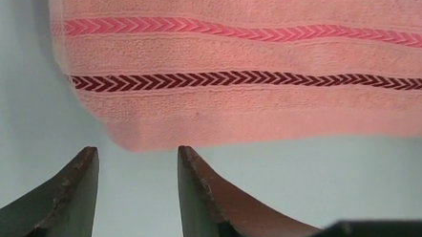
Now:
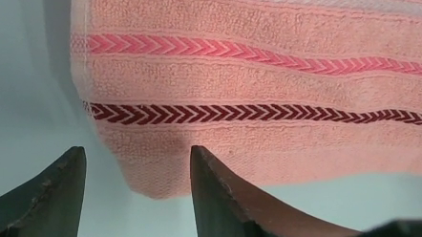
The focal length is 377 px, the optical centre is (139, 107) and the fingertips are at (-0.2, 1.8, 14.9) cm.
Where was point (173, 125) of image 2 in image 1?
[141, 91]
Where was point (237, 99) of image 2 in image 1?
[199, 68]
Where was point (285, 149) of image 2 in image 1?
[247, 110]
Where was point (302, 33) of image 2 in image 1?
[242, 7]
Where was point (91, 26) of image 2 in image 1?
[65, 13]
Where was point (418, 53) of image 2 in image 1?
[367, 20]
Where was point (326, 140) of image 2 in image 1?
[288, 102]
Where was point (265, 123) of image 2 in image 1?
[226, 88]
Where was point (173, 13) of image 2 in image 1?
out of view
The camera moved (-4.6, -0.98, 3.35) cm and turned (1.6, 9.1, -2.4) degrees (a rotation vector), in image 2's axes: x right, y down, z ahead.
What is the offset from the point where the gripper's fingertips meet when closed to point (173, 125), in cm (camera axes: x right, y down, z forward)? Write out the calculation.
In image 1: (141, 91)
Lens distortion: small
With the camera's turn undone = (141, 91) rotated by (-1.6, -9.1, 2.4) degrees = (81, 100)
Disparity in x = 81 - 173 = -92 px
Pixels from centre = 81 - 139 = -58 px
Depth = (focal length × move right - pixels from centre × move ahead) / disparity = (377 × (-4.6) - (-58) × 3.35) / (-92) = (-1734.2 - (-194.3)) / (-92) = -1539.9 / (-92) = 16.7 cm
Right of the camera = (x - centre x) × depth / focal length = (173 - 139) × 16.7 / 377 = 1.5 cm
Down from the camera = (y - centre y) × depth / focal length = (125 - 107) × 16.7 / 377 = 0.8 cm
From the fingertips = (right, down, depth) - fingertips = (1.5, 0.8, 16.7) - (-0.2, 1.8, 14.9) = (1.7, -1.0, 1.8) cm
Is that point where the fingertips would close? no
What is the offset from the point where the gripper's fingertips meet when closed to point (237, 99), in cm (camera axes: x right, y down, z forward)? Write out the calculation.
In image 1: (199, 68)
Lens distortion: small
With the camera's turn undone = (199, 68) rotated by (-1.6, -9.1, 2.4) degrees = (140, 80)
Disparity in x = 140 - 237 = -97 px
Pixels from centre = 140 - 139 = 1 px
Depth = (focal length × move right - pixels from centre × move ahead) / disparity = (377 × (-4.6) - 1 × 3.35) / (-97) = (-1734.2 - 3.35) / (-97) = -1737.55 / (-97) = 17.9 cm
Right of the camera = (x - centre x) × depth / focal length = (237 - 139) × 17.9 / 377 = 4.7 cm
Down from the camera = (y - centre y) × depth / focal length = (99 - 107) × 17.9 / 377 = -0.4 cm
From the fingertips = (right, down, depth) - fingertips = (4.7, -0.4, 17.9) - (-0.2, 1.8, 14.9) = (4.9, -2.2, 3.0) cm
Is that point where the fingertips would close? no
